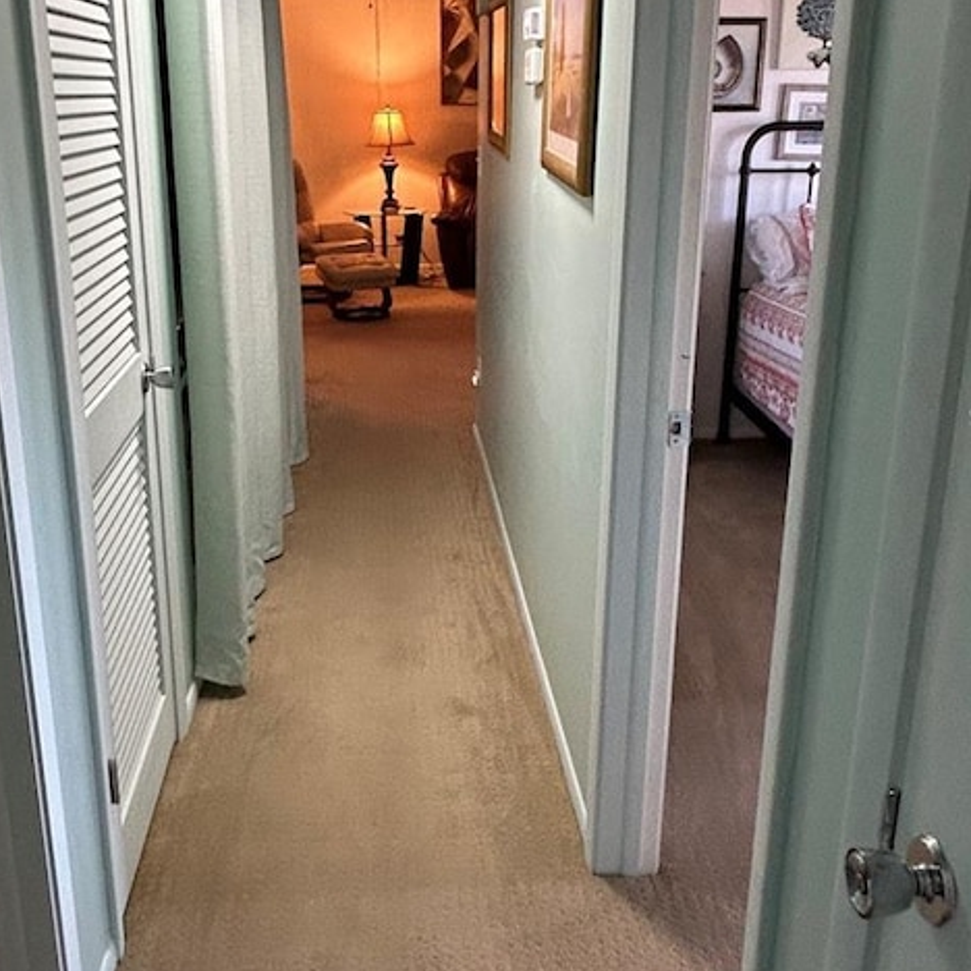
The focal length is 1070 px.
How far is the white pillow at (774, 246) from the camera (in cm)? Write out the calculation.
Edges: (779, 214), (779, 287)
Actual span ≈ 29.7 cm
Span in the image = 287 - 214 = 73 px
Distance = focal length · actual span / span in the image = 1070 · 29.7 / 73 = 435.3 cm
